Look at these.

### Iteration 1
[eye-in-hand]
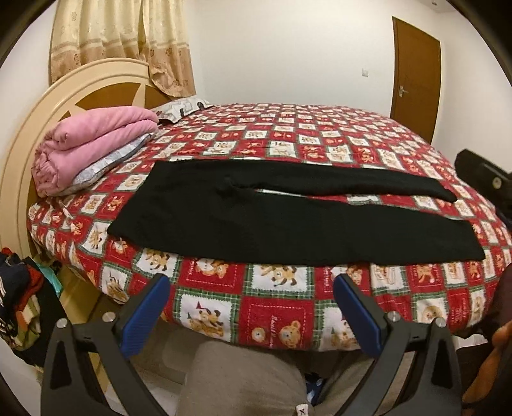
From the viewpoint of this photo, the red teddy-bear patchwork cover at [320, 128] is 77.3 centimetres away.
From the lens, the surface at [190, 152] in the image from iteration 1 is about 56.9 centimetres away.

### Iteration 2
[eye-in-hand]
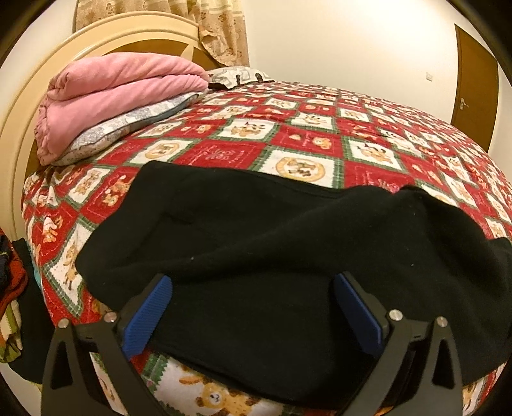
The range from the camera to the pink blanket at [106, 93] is 27.6 centimetres.
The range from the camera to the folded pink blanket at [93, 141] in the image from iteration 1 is 47.0 centimetres.
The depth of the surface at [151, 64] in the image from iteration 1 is 100.4 centimetres.
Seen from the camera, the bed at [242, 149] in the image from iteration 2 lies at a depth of 23.4 centimetres.
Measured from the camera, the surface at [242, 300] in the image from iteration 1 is 24.3 centimetres away.
